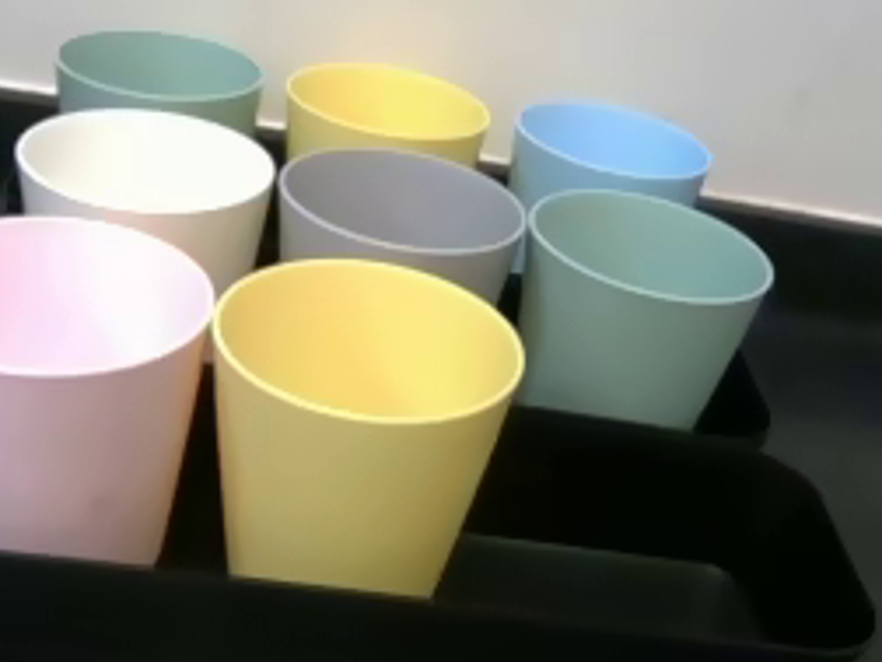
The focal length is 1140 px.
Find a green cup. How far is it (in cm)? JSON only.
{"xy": [607, 236], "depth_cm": 37.9}
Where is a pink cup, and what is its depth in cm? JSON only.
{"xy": [40, 309], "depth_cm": 29.3}
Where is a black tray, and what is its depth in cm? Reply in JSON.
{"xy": [607, 572], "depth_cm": 34.8}
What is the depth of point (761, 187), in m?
0.50
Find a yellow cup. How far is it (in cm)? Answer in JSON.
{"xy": [365, 355], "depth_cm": 30.6}
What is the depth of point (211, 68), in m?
0.44
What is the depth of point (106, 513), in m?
0.27
